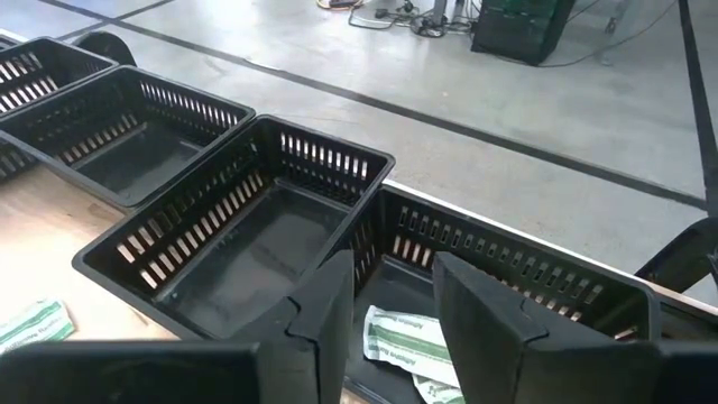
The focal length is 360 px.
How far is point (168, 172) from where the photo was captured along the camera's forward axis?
0.30m

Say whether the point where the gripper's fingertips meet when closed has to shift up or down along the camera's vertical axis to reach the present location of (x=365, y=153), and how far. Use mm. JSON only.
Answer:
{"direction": "up", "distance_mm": 52}

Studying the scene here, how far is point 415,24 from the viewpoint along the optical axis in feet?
8.64

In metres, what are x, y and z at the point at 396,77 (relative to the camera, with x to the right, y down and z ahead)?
(0.209, -0.705, 2.060)

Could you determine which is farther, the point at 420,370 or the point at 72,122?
the point at 72,122

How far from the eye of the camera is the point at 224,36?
2486 millimetres

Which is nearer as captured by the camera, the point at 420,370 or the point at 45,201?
the point at 420,370

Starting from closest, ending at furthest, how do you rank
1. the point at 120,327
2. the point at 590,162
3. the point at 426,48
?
1. the point at 120,327
2. the point at 590,162
3. the point at 426,48

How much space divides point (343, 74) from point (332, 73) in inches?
2.65

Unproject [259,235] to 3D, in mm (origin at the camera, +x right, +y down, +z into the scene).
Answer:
(-71, 23, 259)

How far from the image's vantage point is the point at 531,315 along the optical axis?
67mm

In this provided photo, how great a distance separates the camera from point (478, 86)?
1978 mm

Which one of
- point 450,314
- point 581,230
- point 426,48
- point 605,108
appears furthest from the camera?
point 426,48

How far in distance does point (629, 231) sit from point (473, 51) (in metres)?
1.51

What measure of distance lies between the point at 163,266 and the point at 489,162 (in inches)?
58.42

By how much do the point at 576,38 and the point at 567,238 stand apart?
6.104 ft

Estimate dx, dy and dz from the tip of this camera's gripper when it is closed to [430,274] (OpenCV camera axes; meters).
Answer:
(0.035, 0.028, 0.127)

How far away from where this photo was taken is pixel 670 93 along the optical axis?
6.363 ft

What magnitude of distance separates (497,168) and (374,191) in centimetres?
141.0

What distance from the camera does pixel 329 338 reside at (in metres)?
0.07

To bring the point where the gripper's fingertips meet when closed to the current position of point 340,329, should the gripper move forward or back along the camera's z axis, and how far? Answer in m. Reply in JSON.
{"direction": "back", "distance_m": 0.028}

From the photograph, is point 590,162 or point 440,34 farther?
point 440,34

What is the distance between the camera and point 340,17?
272.3 cm

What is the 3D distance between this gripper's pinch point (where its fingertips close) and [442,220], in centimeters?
11.3

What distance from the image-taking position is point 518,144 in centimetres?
162.0

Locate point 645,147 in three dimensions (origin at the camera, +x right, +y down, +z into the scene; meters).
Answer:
(1.272, -0.246, 1.607)

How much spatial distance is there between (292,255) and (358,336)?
0.07 m
